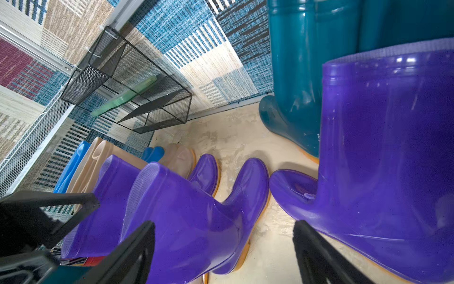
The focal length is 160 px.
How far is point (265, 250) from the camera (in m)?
0.335
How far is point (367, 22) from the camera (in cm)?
15.5
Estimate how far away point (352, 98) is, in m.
0.161
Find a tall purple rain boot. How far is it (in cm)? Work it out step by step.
Location: (380, 202)
Edges: (361, 53), (361, 253)
Apparent size = 253 - 53 = 200 px
Physical size ≈ 24.6 cm
Depth = focal length × physical size / apparent size = 160 × 24.6 / 200 = 19.7 cm
